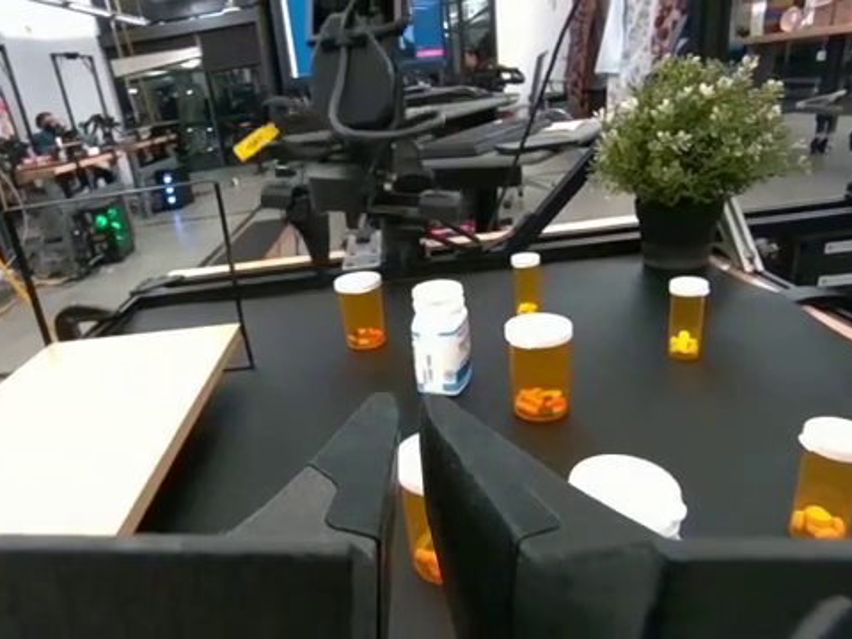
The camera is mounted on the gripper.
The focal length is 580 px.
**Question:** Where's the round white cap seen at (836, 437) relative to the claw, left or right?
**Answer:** Right.

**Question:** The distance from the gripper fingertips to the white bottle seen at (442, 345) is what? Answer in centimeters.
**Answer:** 33.6cm.

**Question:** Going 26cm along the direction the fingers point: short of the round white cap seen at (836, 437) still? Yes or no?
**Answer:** No.

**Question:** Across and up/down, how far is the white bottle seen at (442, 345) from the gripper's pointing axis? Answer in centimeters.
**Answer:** 5.9cm to the right; 10.9cm down.

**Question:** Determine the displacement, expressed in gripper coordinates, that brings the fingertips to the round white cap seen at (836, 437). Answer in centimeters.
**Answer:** 20.9cm to the right; 8.0cm down; 12.9cm forward.

